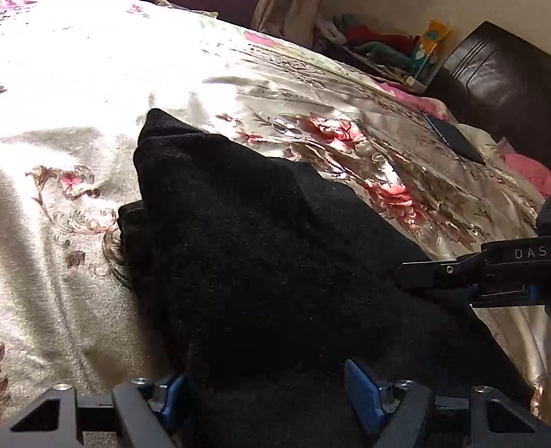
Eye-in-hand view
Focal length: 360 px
distance from camera to the dark headboard at pixel (527, 90) - 117 centimetres.
distance from camera to the surface at (113, 80) - 37 centimetres.
distance from camera to the folded black fleece pants at pixel (271, 254) - 18 centimetres.
distance from camera to the surface at (525, 83) - 118 centimetres.
distance from camera to the surface at (183, 81) - 45 centimetres.
distance from camera to the surface at (530, 82) - 117 centimetres.
